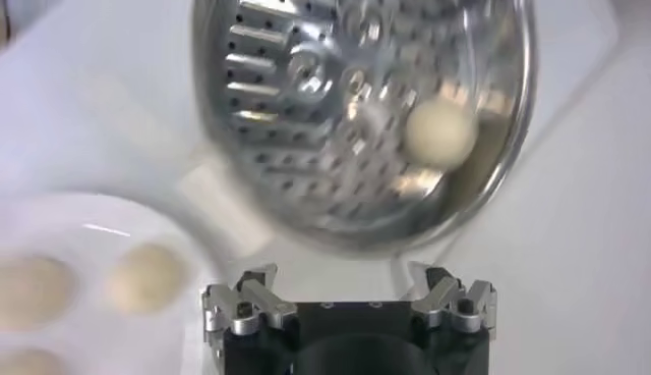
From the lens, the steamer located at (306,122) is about 30.9 centimeters away.
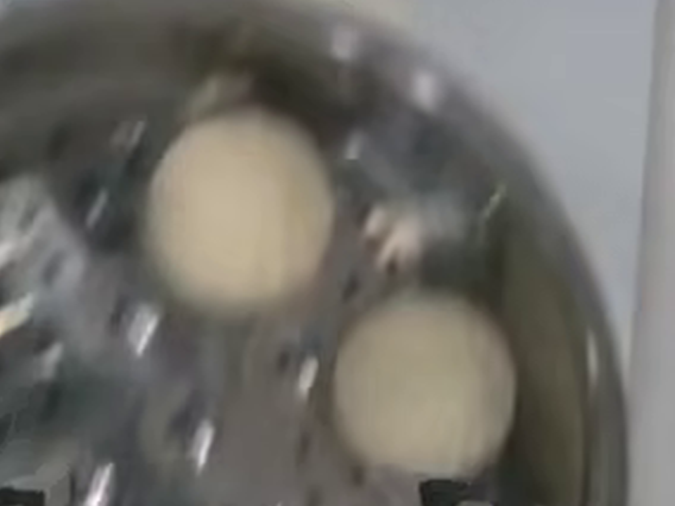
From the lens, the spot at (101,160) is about 30.8 centimeters away.
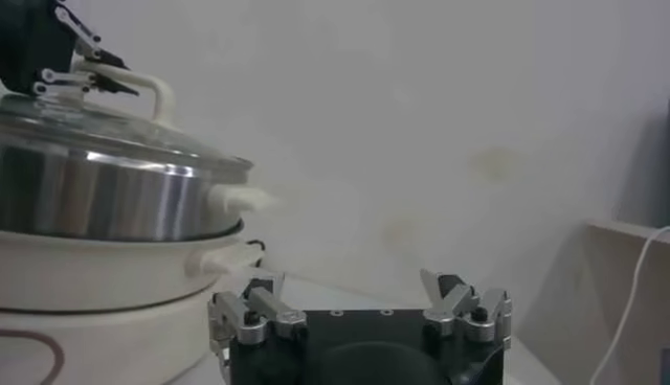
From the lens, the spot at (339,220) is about 71.0 centimeters away.
